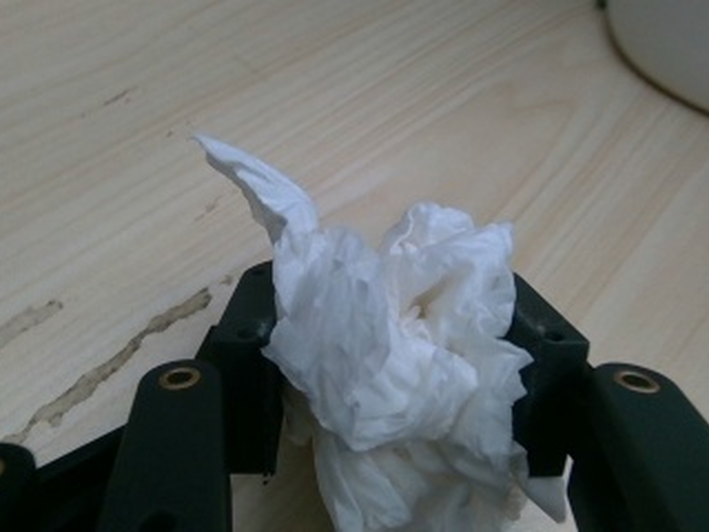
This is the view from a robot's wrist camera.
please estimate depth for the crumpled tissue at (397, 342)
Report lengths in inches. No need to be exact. The crumpled tissue at (397, 342) sits about 3 inches away.
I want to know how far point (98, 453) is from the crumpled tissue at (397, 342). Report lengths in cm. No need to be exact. Estimated: 4 centimetres.
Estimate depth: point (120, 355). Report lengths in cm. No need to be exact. The depth is 12 centimetres.
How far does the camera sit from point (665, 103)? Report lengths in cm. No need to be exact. It's about 19 centimetres away.
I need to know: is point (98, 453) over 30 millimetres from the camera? yes
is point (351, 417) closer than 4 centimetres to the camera no
